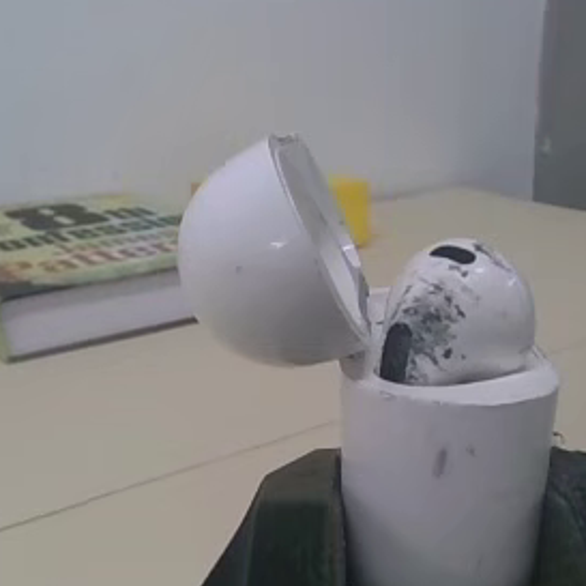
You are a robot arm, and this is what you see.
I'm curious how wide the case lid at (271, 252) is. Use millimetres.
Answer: 16 mm
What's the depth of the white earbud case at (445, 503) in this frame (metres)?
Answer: 0.075 m
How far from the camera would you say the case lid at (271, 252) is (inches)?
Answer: 2.8 in
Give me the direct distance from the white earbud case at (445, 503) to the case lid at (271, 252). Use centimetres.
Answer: 2.7 cm
